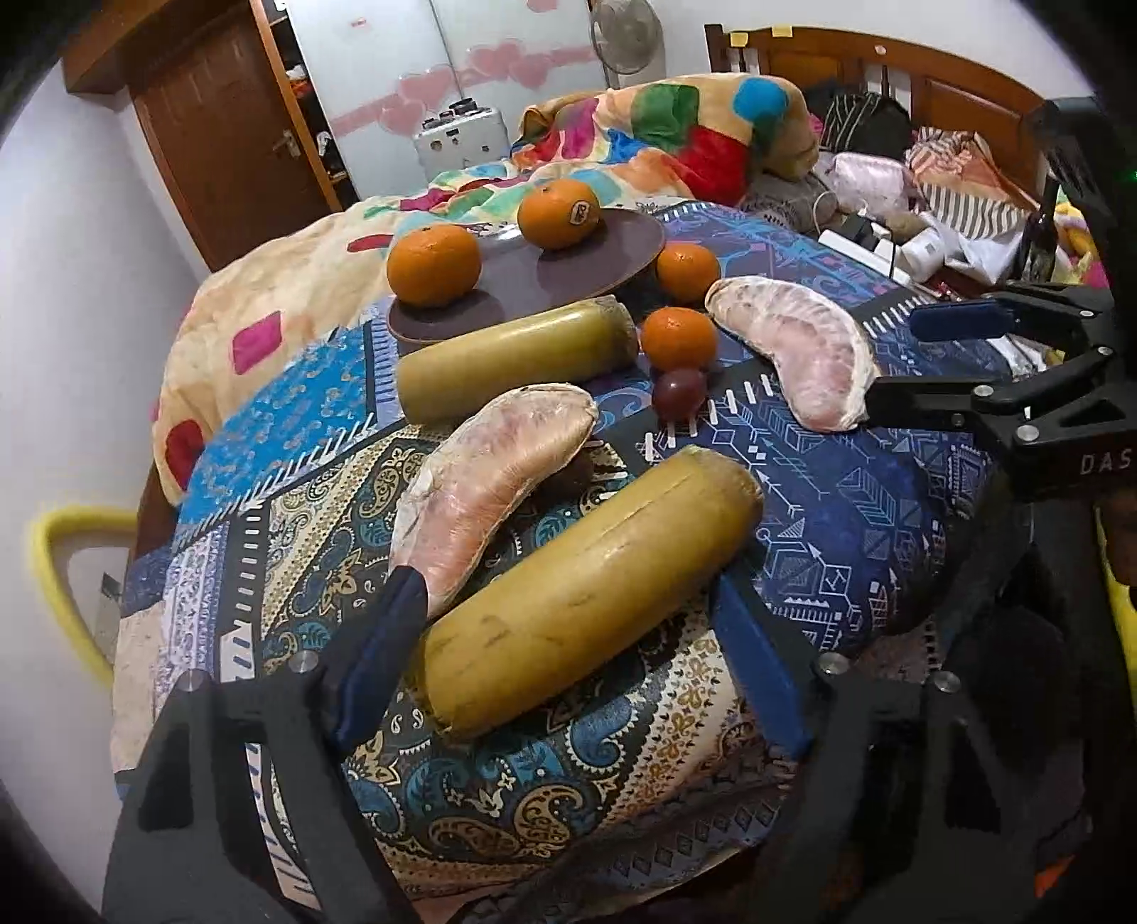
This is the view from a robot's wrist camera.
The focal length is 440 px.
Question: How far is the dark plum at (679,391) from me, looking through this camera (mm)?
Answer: 162

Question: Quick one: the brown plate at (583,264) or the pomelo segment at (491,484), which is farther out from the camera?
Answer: brown plate

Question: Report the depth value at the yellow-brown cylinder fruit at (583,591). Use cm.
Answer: 9.8

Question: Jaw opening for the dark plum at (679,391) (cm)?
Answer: 2.1

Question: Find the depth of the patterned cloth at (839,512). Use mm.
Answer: 123

